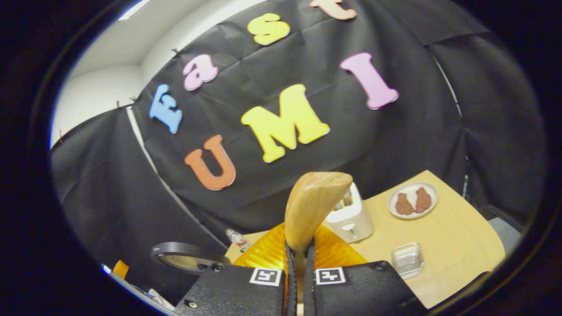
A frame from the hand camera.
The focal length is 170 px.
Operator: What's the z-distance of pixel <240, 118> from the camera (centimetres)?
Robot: 80.0 cm.
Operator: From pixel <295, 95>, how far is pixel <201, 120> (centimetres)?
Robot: 52.7 cm.
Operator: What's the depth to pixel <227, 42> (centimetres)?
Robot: 68.4 cm.
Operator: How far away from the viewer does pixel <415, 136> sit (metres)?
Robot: 0.612 m.
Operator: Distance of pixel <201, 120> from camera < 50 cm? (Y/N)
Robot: N.
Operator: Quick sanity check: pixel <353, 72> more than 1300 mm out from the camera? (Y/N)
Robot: N.
